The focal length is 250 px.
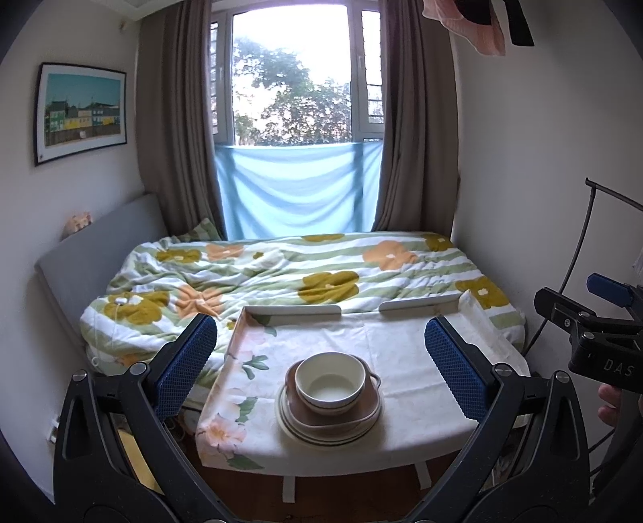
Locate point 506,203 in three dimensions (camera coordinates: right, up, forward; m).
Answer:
(0.936, 0.218, 0.984)

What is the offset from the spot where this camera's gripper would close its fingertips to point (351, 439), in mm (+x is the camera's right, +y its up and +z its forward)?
(48, -263, 167)

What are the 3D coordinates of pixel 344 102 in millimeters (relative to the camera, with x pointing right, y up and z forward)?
(162, 996, 1511)

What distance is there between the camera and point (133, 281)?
89.5cm

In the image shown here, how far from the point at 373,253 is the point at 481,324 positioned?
841 millimetres

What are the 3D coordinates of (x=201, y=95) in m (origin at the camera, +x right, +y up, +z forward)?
(-0.762, 0.964, 1.242)

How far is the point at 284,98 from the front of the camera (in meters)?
1.465

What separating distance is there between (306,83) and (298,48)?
29.3 cm

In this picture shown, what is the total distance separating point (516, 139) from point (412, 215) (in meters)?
0.907

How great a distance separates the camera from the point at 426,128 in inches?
54.88

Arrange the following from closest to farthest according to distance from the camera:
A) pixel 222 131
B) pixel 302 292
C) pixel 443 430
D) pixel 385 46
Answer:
pixel 443 430
pixel 302 292
pixel 385 46
pixel 222 131

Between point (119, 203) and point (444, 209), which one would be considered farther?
point (444, 209)

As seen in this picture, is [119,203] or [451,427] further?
[119,203]

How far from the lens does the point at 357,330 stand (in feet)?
1.947

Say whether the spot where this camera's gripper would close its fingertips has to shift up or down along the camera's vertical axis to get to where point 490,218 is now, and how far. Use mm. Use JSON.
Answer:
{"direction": "up", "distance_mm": 192}

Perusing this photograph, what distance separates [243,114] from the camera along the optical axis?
147.4 centimetres

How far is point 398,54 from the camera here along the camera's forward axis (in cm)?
119.6

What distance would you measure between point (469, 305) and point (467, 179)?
1.093 meters

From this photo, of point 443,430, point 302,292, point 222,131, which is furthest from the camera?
point 222,131

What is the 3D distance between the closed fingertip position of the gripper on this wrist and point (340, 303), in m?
0.848

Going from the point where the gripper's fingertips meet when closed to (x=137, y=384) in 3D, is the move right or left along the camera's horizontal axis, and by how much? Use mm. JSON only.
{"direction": "left", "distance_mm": 63}

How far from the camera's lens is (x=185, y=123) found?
4.236ft

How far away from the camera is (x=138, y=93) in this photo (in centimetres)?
105.9

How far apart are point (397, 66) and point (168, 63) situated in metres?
1.492

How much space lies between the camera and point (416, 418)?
1.152 feet

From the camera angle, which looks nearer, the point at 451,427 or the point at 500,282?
the point at 451,427

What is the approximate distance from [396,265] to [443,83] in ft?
4.129
